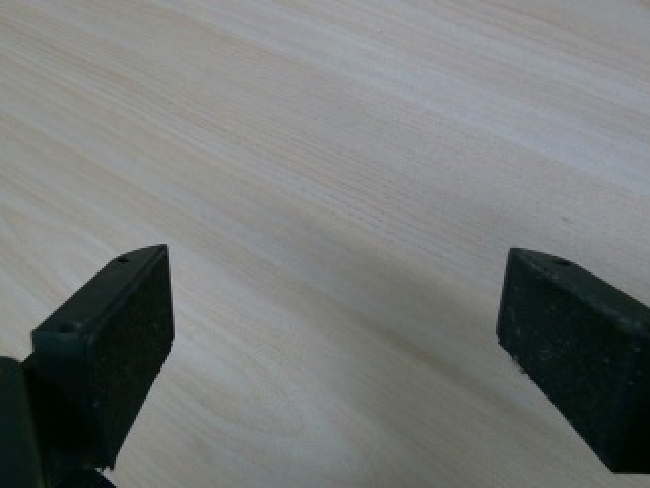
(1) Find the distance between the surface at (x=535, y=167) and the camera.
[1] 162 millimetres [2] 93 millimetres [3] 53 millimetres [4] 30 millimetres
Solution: [1]
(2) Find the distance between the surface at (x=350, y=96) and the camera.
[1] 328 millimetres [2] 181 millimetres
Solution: [2]
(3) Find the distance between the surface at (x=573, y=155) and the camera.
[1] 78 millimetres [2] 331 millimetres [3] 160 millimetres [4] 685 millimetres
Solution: [3]
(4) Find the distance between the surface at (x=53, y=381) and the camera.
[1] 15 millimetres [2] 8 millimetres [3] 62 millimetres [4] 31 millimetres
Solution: [3]
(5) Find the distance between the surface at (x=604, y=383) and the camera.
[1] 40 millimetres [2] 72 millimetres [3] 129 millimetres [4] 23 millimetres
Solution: [2]
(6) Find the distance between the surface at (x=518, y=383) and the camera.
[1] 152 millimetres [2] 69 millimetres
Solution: [1]
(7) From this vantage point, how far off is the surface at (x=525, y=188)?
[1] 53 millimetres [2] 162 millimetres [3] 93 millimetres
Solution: [2]
